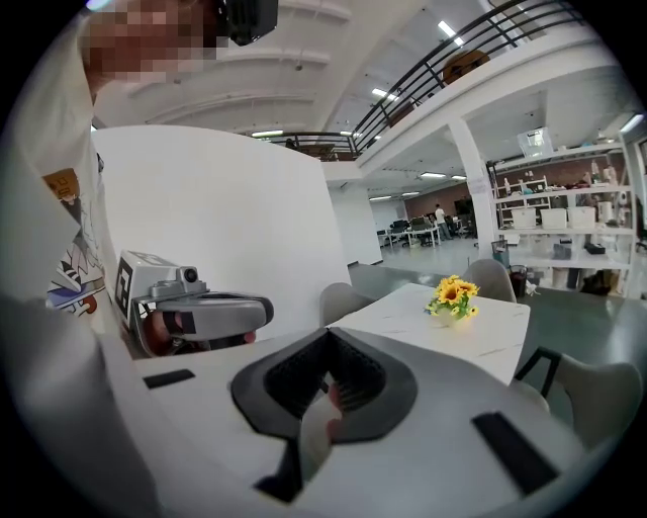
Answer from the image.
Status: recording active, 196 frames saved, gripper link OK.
**Question:** Which is further into the scene, the table at (445,335) or point (269,147)? Use a full sentence.
**Answer:** Of the table at (445,335) and point (269,147), the more remote from the camera is point (269,147).

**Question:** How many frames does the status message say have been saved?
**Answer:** The status message says 196 frames have been saved.

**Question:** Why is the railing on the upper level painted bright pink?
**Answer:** It isn't pink; it's dark or black.

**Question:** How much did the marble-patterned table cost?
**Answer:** Can't tell from the photo.

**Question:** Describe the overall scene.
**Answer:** This is a wide fisheye view of a bright, open indoor space with white walls, a curved partition and an upper level with a dark railing. A person in a light printed top stands close by on the left with a handheld gripper device, and a table with a small flower arrangement and chairs around it is in the middle. Shelves holding various items are on the right, and desks and another person are visible in the background.

